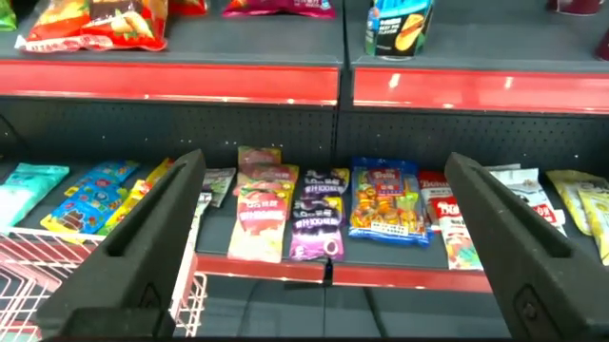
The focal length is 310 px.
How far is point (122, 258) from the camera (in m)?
0.079
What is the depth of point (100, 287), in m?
0.071
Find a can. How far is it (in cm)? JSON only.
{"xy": [398, 17], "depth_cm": 31.5}
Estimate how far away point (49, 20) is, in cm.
36.2
